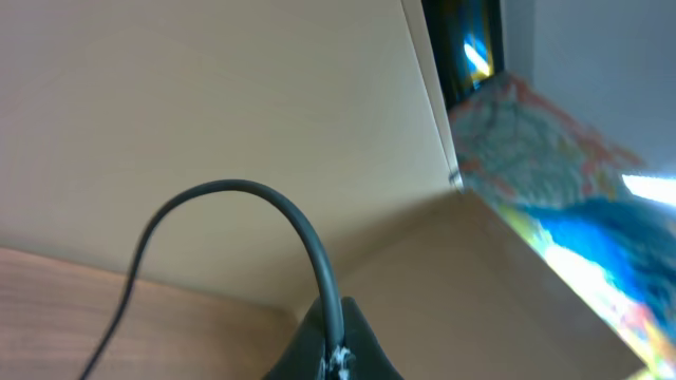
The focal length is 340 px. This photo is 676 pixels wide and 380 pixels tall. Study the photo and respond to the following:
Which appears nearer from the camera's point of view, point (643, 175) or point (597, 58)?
point (597, 58)

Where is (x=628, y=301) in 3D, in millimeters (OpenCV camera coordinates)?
(1911, 729, 2235)

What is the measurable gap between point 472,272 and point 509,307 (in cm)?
14.2

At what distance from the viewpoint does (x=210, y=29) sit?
1.499ft

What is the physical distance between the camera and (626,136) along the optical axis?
253.4cm

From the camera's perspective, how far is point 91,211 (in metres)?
0.570

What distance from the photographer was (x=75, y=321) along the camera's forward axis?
55.5cm

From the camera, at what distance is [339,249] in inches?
42.55

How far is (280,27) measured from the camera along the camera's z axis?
1.656 ft

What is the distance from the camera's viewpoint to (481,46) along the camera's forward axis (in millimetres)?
2881

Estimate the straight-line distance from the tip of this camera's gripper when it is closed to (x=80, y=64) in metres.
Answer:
0.484

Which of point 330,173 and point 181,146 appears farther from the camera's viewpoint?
point 330,173

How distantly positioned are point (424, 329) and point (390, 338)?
0.113 m

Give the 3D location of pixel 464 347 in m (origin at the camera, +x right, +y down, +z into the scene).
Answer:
(0.372, 0.467, 1.013)

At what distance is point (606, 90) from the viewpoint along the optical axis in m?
2.401

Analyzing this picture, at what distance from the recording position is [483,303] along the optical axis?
3.428 feet

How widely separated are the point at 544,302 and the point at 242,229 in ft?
2.856

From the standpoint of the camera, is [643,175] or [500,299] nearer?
[500,299]

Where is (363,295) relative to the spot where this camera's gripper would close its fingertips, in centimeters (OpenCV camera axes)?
(8.7, 33.0, 110.2)

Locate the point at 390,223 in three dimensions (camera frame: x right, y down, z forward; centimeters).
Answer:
(16.8, 10.6, 112.9)

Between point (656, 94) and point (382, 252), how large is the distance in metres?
2.241

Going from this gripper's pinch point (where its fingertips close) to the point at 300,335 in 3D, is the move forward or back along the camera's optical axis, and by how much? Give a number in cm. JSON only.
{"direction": "back", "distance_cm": 2.7}

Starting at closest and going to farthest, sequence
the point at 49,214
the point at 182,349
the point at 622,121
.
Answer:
the point at 49,214
the point at 182,349
the point at 622,121

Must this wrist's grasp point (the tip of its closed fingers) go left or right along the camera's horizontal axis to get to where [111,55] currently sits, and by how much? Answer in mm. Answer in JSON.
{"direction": "left", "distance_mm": 281}

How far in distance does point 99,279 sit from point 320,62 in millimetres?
575

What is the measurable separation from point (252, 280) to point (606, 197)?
2.719 metres

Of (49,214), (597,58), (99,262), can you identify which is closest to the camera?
(49,214)
